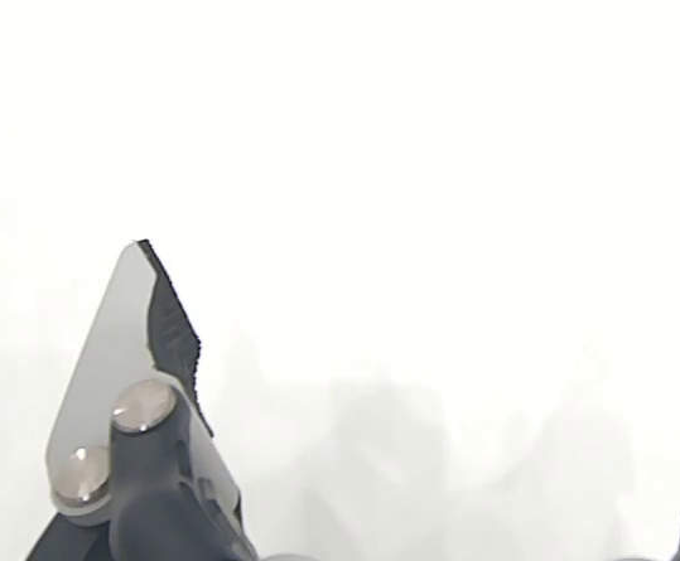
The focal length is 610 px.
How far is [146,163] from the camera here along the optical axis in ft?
0.825

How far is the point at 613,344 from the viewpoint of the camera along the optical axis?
0.679ft

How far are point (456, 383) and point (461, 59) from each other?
144 mm

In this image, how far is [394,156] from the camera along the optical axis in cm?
24.5

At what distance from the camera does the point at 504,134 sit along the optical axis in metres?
0.246

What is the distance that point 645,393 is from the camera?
7.83 inches

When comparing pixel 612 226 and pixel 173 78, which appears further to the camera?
pixel 173 78

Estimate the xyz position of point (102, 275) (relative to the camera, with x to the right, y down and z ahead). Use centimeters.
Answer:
(-7.6, -0.3, 23.2)

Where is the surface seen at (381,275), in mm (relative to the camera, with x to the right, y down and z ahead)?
(15, -2, 225)

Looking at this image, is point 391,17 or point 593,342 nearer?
point 593,342

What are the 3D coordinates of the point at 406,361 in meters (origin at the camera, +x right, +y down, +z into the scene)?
(0.022, 0.026, 0.212)

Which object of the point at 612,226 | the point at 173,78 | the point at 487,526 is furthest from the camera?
the point at 173,78

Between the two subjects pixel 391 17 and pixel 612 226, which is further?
pixel 391 17

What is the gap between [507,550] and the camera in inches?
7.38

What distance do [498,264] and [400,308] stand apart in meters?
0.039

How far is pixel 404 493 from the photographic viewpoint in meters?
0.197

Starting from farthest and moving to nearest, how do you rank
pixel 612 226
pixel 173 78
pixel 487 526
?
pixel 173 78, pixel 612 226, pixel 487 526

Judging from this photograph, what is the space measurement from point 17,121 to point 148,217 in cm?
7.2

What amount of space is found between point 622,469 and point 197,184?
0.580ft

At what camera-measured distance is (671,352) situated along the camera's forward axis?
8.02 inches

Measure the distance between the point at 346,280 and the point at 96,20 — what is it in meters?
0.169

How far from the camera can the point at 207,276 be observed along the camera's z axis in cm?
23.0

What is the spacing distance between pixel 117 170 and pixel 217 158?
0.035m
